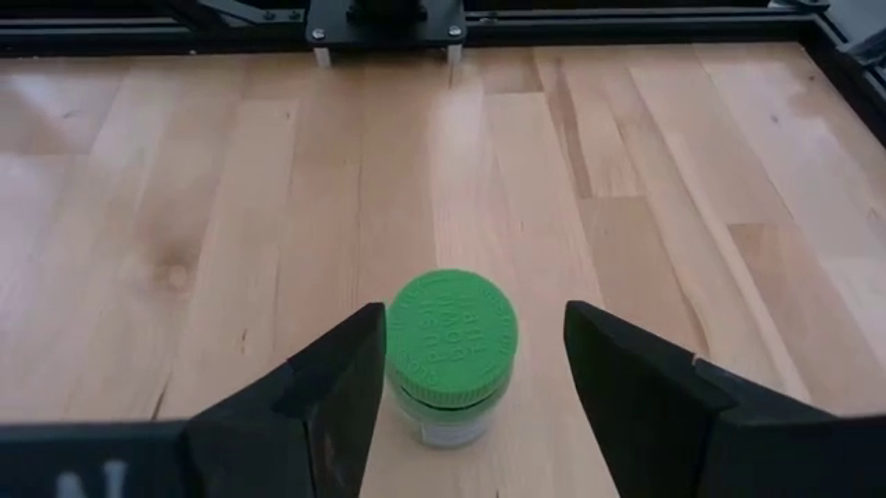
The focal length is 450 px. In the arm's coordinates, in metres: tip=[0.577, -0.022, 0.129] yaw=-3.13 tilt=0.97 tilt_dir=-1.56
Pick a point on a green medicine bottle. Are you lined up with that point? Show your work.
Green medicine bottle: pixel (450, 311)
Where the gripper would land if lowered vertically: (476, 381)
Error right in the picture ≈ -0.009 m
Error up in the picture ≈ 0.023 m
Picture right, in the arm's axes = (cos(yaw), sin(yaw)) = (cos(-3.13), sin(-3.13)) = (-1.000, -0.012)
Picture up, in the arm's axes = (-sin(yaw), cos(yaw)) = (0.012, -1.000)
Move = error right × picture right + error up × picture up = -0.009 × (-1.000, -0.012) + 0.023 × (0.012, -1.000) = (0.009, -0.023) m
New position = tip + move = (0.577, -0.022) + (0.009, -0.023) = (0.586, -0.045) m
Distance to move = √(0.009² + (-0.023)²) = 0.025 m
Lined up (within 0.02 m)? 0.025 ≥ 0.02, so no
